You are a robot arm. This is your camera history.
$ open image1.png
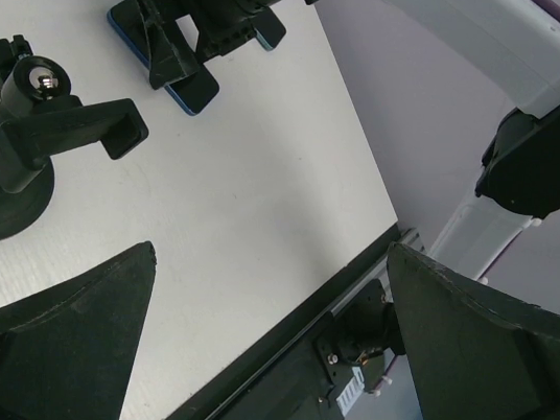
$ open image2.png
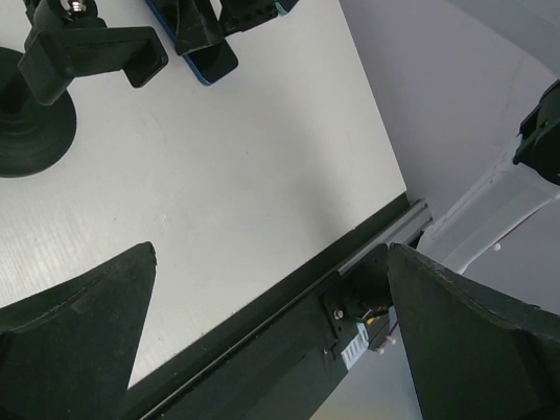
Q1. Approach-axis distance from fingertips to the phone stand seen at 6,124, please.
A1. 18 cm

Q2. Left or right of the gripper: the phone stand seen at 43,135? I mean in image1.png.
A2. left

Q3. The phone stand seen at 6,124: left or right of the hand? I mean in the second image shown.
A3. left

